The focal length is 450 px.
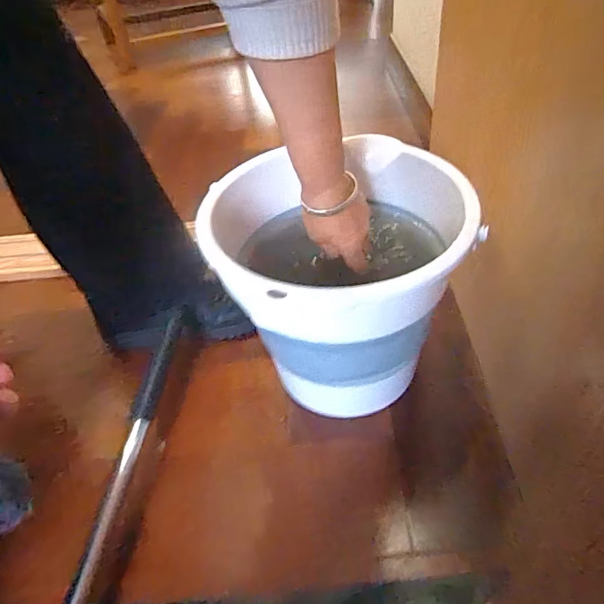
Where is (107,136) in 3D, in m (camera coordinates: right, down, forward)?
(-0.234, -0.206, 0.551)

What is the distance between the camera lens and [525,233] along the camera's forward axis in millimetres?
386

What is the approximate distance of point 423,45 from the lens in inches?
42.77

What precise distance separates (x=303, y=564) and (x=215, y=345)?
0.938 feet

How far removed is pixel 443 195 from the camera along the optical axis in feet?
1.538

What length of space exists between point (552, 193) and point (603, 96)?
0.090 m

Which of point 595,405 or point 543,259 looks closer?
point 595,405

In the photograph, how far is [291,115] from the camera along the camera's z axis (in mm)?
362

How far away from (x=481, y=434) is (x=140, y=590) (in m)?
0.375

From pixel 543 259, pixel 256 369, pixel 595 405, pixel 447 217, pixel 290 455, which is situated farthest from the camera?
pixel 256 369

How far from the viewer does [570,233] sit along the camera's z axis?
312 mm

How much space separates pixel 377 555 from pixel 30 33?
0.648 m

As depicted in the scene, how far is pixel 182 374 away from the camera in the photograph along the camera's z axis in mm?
582

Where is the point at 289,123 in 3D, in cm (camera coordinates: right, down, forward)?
(-0.9, -15.3, 36.6)

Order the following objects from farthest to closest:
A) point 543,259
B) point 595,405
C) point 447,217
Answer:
point 447,217, point 543,259, point 595,405

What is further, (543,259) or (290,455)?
(290,455)

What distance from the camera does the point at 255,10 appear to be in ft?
0.945

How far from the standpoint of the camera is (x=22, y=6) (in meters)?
0.468

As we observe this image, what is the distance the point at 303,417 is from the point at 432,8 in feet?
3.422

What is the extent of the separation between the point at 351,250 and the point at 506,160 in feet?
0.582

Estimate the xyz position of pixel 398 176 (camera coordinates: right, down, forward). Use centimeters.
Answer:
(11.7, -15.2, 51.0)

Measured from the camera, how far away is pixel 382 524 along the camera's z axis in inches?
18.72

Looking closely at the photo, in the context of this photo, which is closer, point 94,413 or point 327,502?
point 327,502
